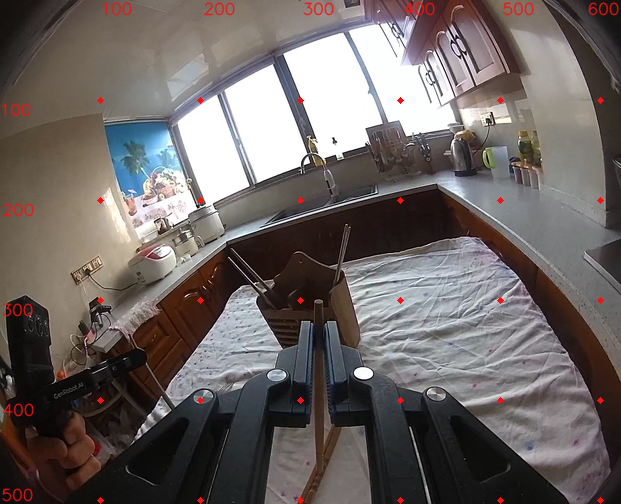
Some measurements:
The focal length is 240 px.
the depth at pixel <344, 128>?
Looks like 1.75 m.
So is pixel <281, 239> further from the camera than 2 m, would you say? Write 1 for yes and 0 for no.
0
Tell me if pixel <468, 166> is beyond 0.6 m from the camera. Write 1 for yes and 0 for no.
1
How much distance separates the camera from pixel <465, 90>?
The camera is 0.75 m from pixel <465, 90>.
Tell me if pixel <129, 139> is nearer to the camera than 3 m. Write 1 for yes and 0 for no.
1
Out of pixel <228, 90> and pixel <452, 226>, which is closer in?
Closer: pixel <452, 226>
